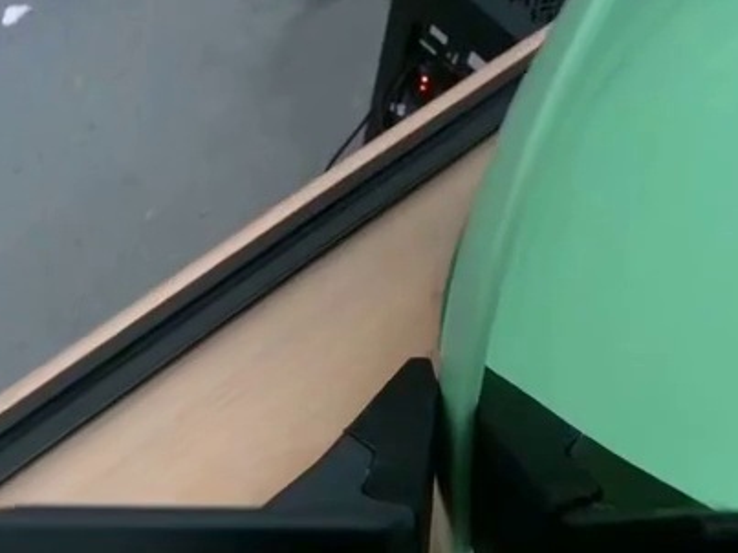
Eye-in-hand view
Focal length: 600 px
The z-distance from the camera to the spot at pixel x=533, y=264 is 116 millimeters.
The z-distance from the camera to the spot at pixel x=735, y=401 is 139 millimeters.
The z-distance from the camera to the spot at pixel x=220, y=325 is 258 millimeters.
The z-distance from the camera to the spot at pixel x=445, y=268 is 278 millimeters.
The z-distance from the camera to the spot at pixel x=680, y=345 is 132 millimeters.
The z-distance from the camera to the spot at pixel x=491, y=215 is 86 millimeters.
